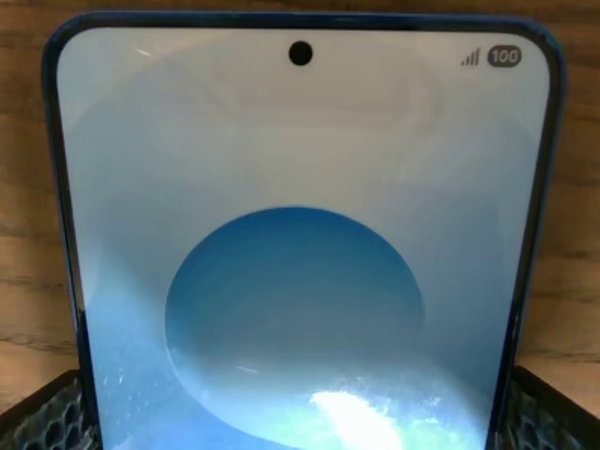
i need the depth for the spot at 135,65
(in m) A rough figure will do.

About 0.07 m.

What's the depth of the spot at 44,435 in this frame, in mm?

About 77 mm.

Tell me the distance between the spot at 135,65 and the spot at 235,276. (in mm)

About 35 mm.

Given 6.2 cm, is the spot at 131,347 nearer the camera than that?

No.

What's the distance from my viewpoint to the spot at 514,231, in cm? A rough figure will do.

About 8 cm.

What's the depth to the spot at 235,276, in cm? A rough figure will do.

About 8 cm.

